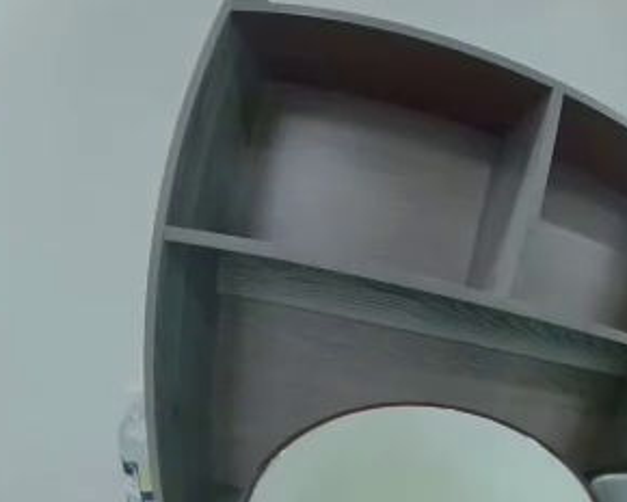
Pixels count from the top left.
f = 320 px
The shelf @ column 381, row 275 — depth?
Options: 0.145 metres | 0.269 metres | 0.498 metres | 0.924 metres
0.269 metres
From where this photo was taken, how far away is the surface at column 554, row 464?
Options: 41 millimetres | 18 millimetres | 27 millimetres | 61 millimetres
61 millimetres
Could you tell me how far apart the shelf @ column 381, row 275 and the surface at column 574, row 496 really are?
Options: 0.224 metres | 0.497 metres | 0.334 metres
0.224 metres
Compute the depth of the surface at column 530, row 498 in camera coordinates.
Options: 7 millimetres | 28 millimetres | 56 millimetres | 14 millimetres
56 millimetres
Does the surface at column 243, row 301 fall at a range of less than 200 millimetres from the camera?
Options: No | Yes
No
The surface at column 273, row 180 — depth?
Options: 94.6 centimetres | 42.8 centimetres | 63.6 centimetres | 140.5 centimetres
42.8 centimetres
